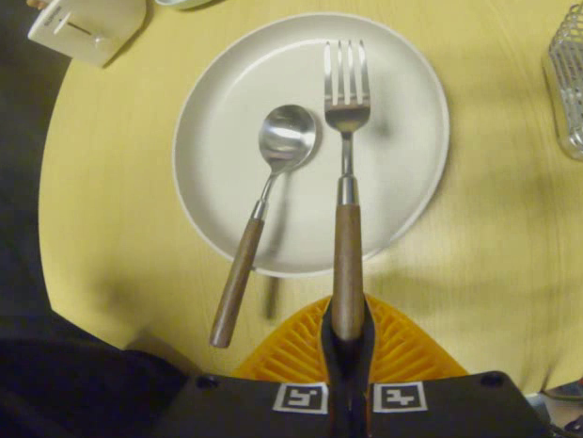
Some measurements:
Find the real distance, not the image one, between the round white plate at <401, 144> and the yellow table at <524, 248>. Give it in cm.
11.8cm
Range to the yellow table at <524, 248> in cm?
16.1cm
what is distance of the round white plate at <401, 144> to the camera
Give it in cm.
18.9cm
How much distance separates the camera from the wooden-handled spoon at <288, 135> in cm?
21.3cm
